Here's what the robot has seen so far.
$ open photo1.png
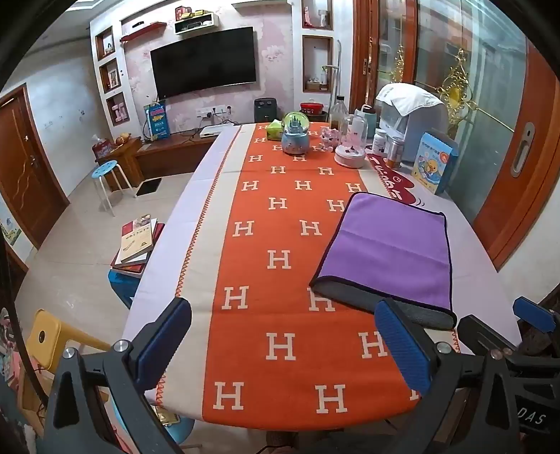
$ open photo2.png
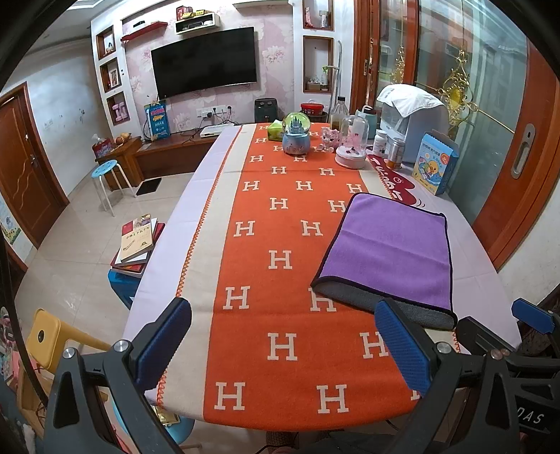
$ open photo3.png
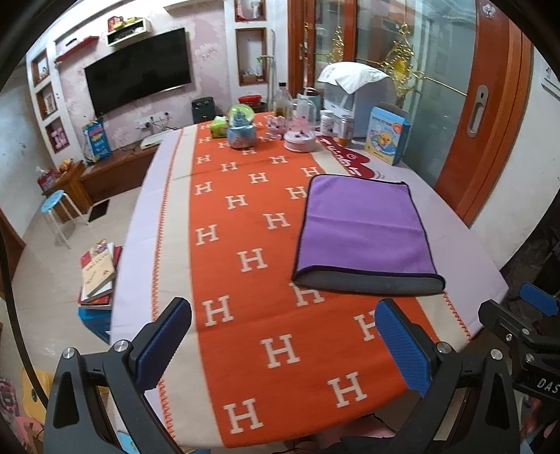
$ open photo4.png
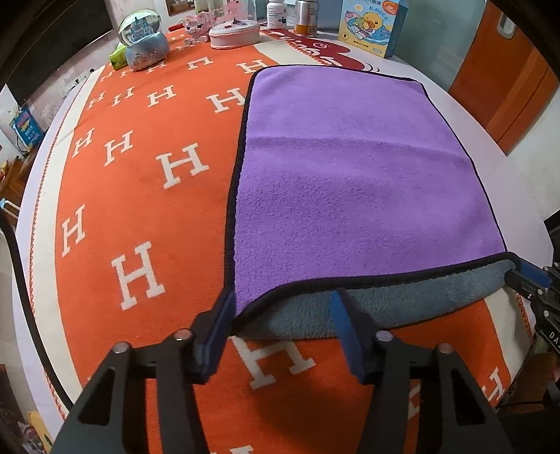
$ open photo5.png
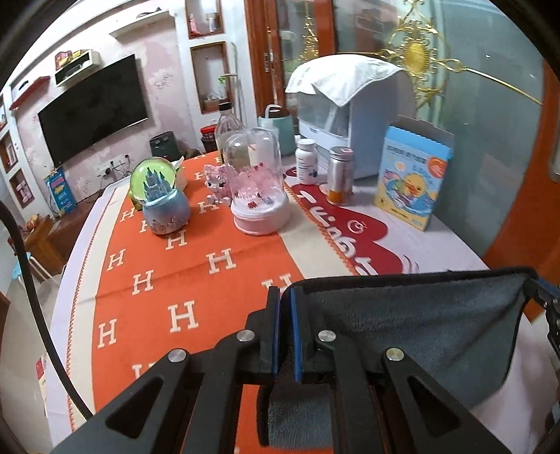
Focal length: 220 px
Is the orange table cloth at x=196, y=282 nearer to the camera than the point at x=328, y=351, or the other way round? point at x=328, y=351
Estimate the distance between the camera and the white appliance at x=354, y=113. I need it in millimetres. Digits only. 379
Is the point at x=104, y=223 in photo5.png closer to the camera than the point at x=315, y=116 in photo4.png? No
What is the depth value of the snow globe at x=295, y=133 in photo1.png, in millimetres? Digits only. 718
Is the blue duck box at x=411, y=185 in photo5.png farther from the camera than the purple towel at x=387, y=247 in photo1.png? No
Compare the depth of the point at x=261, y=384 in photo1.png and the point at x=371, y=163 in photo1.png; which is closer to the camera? point at x=261, y=384 in photo1.png
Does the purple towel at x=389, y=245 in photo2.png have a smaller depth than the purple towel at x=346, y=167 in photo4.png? No
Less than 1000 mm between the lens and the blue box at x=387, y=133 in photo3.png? Yes
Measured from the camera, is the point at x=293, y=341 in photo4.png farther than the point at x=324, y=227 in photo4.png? No
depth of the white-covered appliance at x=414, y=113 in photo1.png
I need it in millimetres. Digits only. 583
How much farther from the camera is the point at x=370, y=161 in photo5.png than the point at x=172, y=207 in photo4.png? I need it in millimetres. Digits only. 300
